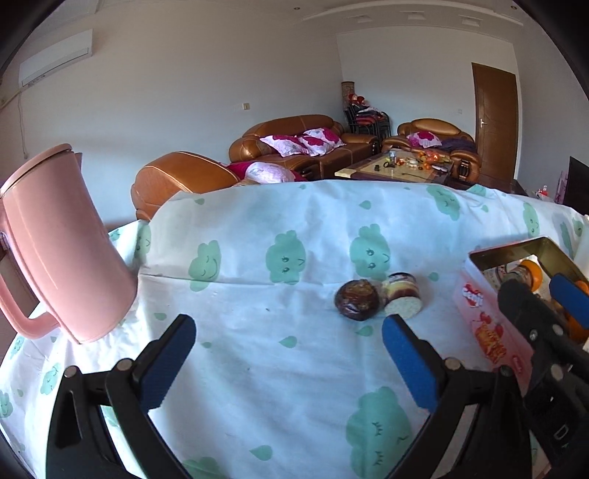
the spot at <151, 363> camera depth: 63 mm.
far object the spot at <260, 243> vs the spot at <359, 337>: The spot at <260, 243>.
spatial distance the spot at <151, 363> to the spot at <469, 338>: 220 mm.
the spot at <178, 143> camera depth: 1922 mm.
